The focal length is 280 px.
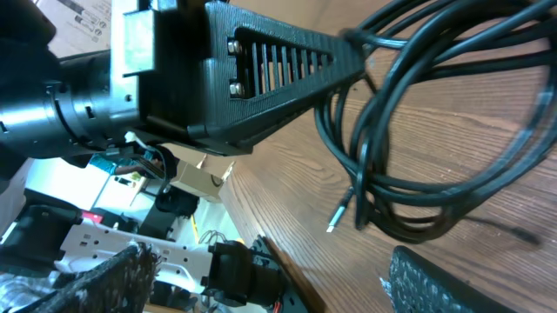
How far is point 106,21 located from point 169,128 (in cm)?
87.6

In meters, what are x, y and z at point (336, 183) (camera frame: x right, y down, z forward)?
(0.114, 0.053, 0.538)

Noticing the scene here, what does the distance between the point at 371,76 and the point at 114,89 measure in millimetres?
581

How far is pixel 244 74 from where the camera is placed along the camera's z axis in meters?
0.135

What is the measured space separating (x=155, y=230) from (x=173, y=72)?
13.001 ft

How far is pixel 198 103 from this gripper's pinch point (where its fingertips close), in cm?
7.6

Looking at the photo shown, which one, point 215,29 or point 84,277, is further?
point 215,29

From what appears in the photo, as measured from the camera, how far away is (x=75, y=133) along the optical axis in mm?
150

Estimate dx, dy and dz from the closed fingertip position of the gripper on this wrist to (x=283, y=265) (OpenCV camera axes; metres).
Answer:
(0.014, 0.181, 0.456)

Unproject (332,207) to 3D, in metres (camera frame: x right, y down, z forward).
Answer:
(0.102, 0.095, 0.517)

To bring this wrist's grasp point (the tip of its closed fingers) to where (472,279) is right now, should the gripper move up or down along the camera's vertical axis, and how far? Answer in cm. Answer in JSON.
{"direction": "down", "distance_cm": 9.9}

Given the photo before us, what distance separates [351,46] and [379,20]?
20 mm

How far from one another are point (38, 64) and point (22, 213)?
30.3 cm

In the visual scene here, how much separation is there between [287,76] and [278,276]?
1.404ft

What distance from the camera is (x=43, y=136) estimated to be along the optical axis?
153 millimetres

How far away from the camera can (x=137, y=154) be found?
0.162 meters

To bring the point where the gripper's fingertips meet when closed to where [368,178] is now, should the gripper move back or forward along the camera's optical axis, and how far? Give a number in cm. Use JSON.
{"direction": "forward", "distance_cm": 2.0}

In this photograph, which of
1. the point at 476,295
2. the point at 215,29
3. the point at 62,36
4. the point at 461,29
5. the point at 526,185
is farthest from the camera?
the point at 62,36

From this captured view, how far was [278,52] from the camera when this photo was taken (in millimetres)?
138

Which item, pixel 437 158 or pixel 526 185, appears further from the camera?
pixel 437 158

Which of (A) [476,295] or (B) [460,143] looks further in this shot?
(B) [460,143]

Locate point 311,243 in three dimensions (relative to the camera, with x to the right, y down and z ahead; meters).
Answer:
(0.064, 0.161, 0.519)

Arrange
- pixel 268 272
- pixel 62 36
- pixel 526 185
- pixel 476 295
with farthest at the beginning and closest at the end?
1. pixel 62 36
2. pixel 268 272
3. pixel 526 185
4. pixel 476 295

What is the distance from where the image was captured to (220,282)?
405 millimetres

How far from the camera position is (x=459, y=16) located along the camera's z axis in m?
0.092

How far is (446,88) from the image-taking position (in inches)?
17.23

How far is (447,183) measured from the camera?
369 mm
